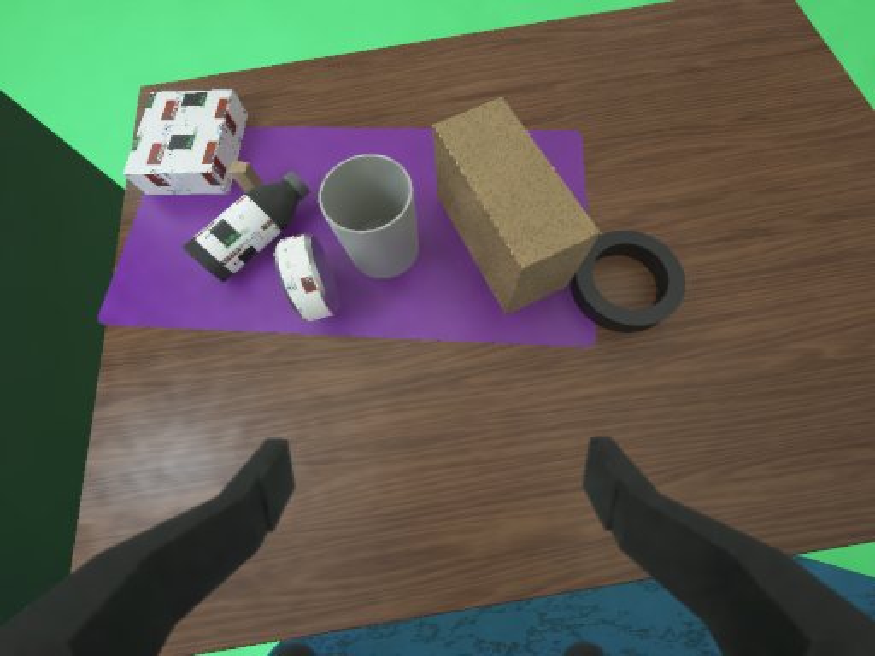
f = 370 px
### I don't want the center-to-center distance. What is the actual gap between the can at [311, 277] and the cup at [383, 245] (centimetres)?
2.1

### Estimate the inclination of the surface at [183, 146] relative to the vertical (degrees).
90

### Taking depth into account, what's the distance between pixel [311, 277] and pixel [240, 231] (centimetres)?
12.6

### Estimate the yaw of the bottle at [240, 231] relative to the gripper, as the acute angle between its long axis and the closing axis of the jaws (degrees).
48

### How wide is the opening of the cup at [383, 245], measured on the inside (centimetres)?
8.2

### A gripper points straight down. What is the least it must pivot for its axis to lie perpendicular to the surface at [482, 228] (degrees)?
90

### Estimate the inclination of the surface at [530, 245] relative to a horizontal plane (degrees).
0

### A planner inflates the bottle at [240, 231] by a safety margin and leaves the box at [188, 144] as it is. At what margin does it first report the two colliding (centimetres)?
5.6

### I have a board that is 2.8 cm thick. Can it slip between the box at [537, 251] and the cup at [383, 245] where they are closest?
Yes.

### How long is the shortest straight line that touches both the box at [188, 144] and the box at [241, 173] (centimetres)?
3.1

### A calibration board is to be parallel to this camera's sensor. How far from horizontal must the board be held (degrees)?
19

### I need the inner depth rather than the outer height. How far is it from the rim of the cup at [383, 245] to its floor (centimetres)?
9.3

